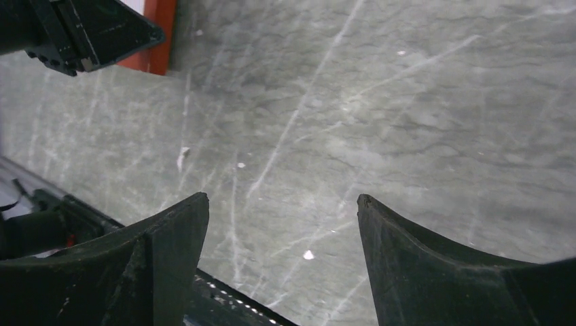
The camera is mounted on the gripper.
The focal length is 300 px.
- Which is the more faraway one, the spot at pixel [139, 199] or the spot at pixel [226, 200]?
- The spot at pixel [139, 199].
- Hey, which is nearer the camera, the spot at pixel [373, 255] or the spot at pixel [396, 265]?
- The spot at pixel [396, 265].
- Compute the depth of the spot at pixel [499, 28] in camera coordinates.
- 0.181 meters.
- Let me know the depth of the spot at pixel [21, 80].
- 0.506 meters.
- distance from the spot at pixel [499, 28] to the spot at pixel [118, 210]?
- 0.457 meters.
